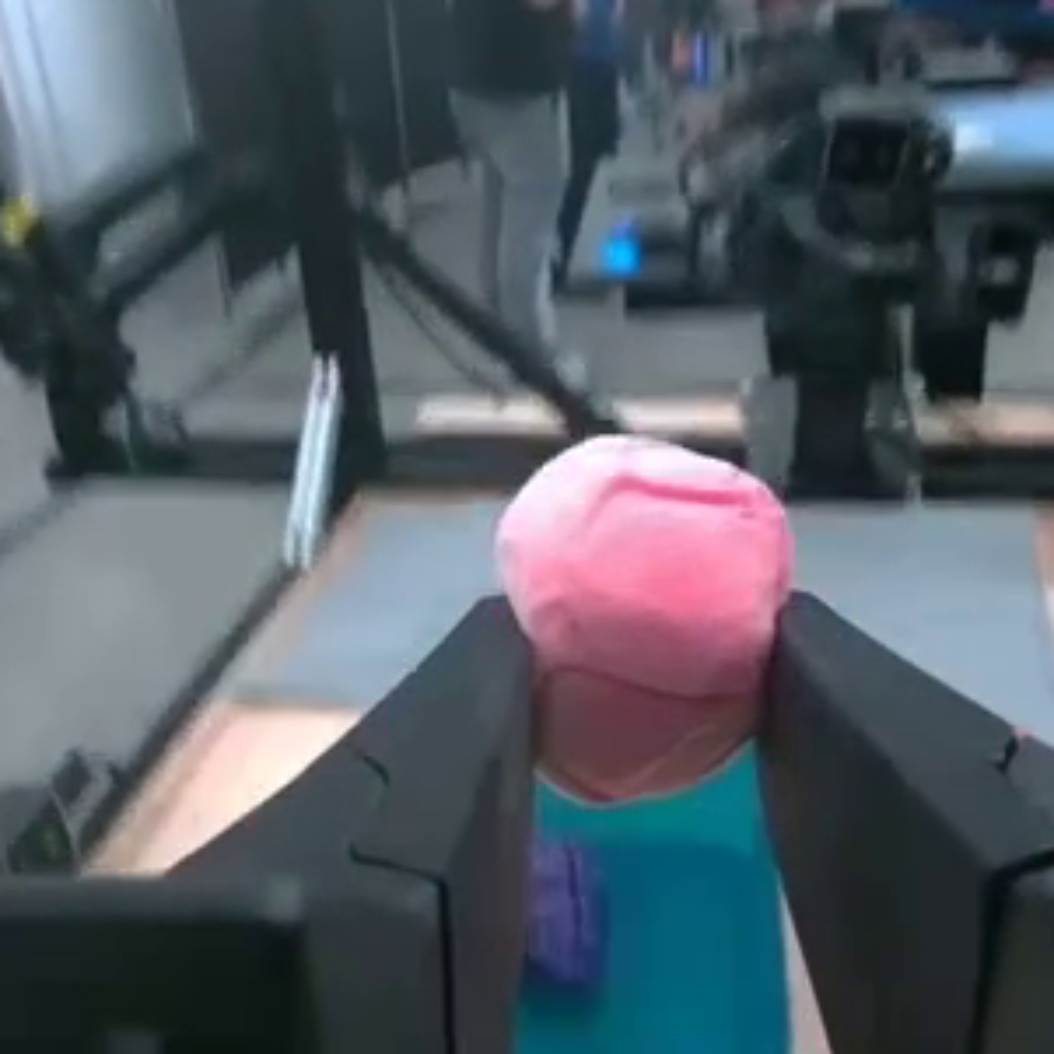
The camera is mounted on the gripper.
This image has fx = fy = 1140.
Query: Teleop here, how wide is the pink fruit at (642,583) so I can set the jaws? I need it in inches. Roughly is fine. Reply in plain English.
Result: Measured across, the pink fruit at (642,583) comes to 1 in.
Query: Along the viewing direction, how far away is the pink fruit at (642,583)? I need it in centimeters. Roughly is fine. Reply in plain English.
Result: The z-distance from the camera to the pink fruit at (642,583) is 10 cm.
